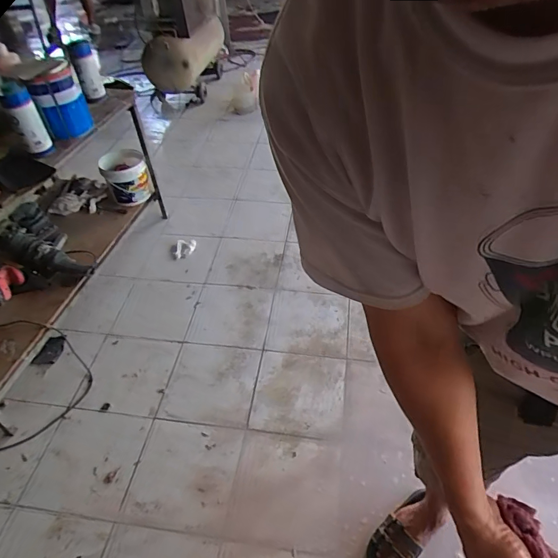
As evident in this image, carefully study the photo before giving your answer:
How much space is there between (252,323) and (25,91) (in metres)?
1.066

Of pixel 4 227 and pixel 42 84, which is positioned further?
pixel 4 227

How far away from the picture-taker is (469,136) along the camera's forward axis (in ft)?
0.683

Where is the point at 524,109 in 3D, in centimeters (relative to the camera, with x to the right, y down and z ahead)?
(10.7, -7.4, 18.3)

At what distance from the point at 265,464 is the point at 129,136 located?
1594 mm

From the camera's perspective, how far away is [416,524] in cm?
103.2

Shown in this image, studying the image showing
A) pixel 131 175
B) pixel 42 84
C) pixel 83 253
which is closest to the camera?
pixel 42 84

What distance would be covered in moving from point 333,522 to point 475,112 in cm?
113.9

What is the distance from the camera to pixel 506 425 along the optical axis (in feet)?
1.945

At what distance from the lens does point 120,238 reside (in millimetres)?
1819

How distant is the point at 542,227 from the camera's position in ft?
0.728

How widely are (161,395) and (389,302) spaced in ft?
3.879

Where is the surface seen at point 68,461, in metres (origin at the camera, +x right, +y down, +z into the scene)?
(-0.607, 0.526, 1.210)

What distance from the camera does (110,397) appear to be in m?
1.405

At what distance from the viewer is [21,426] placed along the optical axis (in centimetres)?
132.9

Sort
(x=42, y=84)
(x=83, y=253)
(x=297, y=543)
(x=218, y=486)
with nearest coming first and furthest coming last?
(x=297, y=543) → (x=218, y=486) → (x=42, y=84) → (x=83, y=253)

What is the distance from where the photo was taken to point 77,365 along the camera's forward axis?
1.524 metres

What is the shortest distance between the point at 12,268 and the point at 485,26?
1.825 meters

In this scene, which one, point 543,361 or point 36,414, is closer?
point 543,361

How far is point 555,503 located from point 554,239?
1194mm

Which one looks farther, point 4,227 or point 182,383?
point 4,227

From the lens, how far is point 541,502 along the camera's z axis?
1094 mm

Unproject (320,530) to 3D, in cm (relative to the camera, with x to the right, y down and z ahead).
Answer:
(10.7, 64.6, 107.9)
